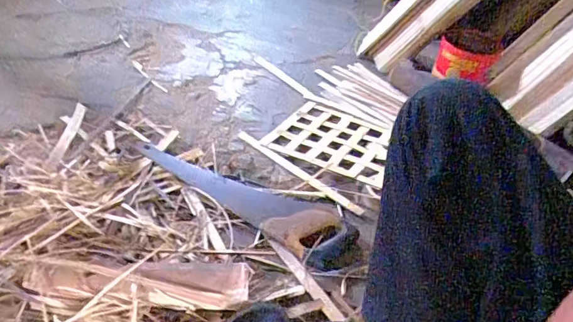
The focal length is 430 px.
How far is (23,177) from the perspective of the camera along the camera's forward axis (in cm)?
75.7

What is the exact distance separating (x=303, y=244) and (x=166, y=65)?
0.708 meters

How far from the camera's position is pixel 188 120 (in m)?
1.015

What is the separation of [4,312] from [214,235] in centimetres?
32.5

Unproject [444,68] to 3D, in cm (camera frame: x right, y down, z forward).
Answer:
(39.6, -23.2, 107.8)

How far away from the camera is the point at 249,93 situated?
111.8 cm

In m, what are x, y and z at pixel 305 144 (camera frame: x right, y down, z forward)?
(0.041, -0.036, 0.963)

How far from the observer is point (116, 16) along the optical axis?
4.422 ft

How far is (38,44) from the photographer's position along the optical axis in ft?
4.001

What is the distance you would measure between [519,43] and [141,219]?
3.186 ft

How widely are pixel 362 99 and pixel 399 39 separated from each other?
0.644 feet

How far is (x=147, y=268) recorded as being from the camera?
1.996 ft

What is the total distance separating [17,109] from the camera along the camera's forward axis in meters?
1.028

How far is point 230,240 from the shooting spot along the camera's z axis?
29.92 inches

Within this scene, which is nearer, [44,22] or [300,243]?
[300,243]

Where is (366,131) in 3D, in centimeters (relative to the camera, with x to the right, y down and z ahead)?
(18.7, -6.8, 100.4)

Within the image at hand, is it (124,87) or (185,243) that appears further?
(124,87)

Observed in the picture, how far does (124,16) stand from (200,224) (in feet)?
2.869

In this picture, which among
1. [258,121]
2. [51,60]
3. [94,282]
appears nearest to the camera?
[94,282]

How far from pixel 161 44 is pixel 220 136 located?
44.0 centimetres

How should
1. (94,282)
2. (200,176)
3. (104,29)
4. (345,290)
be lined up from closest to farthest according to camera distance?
1. (94,282)
2. (345,290)
3. (200,176)
4. (104,29)

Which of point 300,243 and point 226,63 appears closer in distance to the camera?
point 300,243

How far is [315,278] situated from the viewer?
2.337ft
